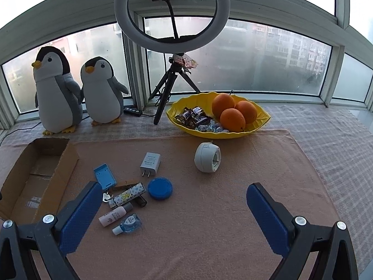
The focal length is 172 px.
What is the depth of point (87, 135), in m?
0.495
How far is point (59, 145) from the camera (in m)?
0.395
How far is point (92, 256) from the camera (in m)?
0.221
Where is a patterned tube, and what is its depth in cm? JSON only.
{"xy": [128, 194], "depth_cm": 30.7}
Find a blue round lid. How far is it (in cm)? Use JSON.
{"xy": [160, 188], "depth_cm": 33.0}
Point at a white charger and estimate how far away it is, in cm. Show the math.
Position in the image: (149, 164)
Opposite edges: (146, 175), (153, 152)
Size in pixels = sqrt((153 - 146)**2 + (175 - 152)**2) = 24 px
Actual size ~ 5.5 cm
Distance = focal length * actual size / size in pixels = 172 * 5.5 / 24 = 39.4 cm
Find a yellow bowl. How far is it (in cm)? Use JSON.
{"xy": [258, 121], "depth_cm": 47.3}
